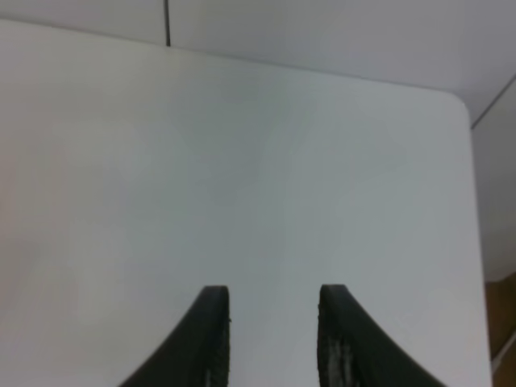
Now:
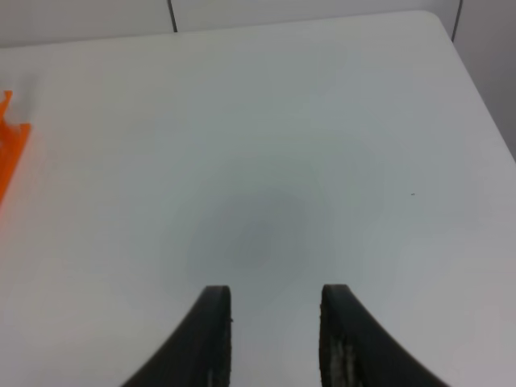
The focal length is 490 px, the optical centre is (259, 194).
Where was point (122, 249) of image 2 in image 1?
[51, 376]
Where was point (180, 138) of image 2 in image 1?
[146, 222]
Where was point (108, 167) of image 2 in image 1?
[56, 247]
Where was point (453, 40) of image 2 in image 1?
[477, 127]
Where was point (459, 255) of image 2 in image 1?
out of view
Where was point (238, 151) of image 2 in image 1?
[208, 259]
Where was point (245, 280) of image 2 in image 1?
out of view
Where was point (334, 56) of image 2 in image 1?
[343, 141]
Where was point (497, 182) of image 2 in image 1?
[465, 375]
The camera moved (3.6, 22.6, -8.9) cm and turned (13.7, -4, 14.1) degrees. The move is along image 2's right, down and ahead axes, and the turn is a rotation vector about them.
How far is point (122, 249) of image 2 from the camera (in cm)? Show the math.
Match in image 1: (51, 376)
Lens distortion: small
Corrected for the turn = (51, 376) rotated by (-13.7, 4, -14.1) degrees = (135, 567)
Disparity in y = 567 - 249 = 318 px
Pixels from centre = 567 - 194 = 373 px
Depth = (focal length * move down - pixels from centre * move ahead) / disparity = (490 * 22.6 - 373 * (-8.9)) / 318 = (11074 - (-3319.7)) / 318 = 14393.7 / 318 = 45.3 cm
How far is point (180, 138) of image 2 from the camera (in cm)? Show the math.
Match in image 1: (146, 222)
Lens distortion: small
Corrected for the turn = (146, 222) rotated by (-13.7, 4, -14.1) degrees = (202, 365)
Disparity in y = 365 - 138 = 227 px
Pixels from centre = 365 - 194 = 171 px
Depth = (focal length * move down - pixels from centre * move ahead) / disparity = (490 * 22.6 - 171 * (-8.9)) / 227 = (11074 - (-1521.9)) / 227 = 12595.9 / 227 = 55.5 cm
